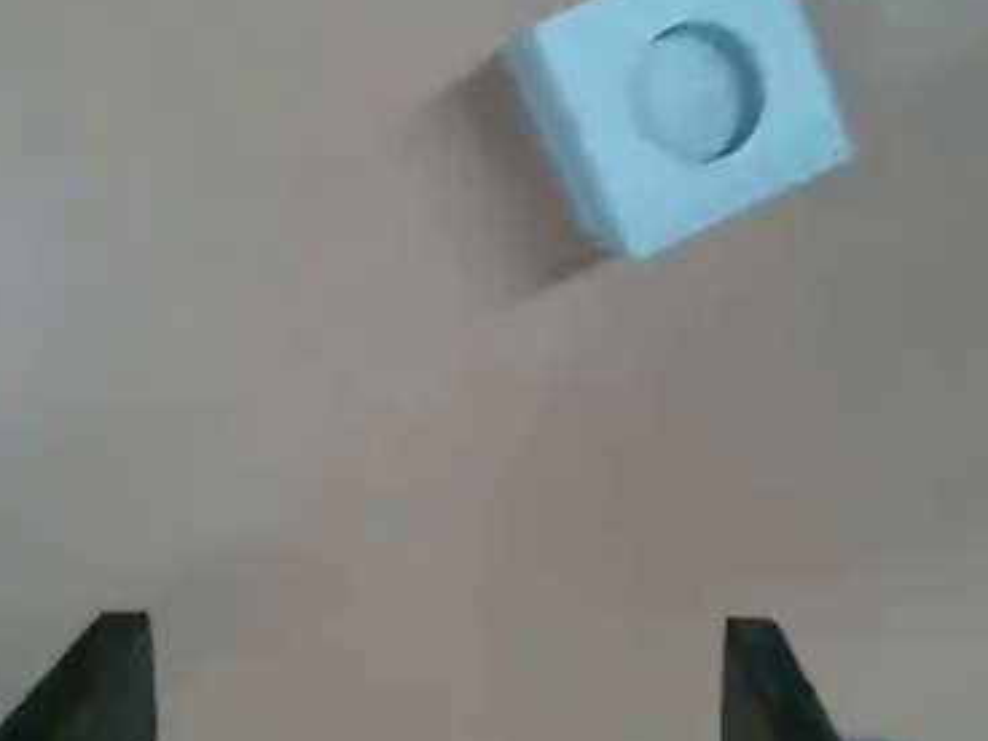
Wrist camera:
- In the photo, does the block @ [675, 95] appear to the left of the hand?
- no
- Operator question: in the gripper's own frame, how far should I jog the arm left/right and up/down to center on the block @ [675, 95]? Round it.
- 0.07 m to the right, then 0.09 m up
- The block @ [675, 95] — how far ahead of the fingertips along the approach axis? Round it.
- 0.22 m
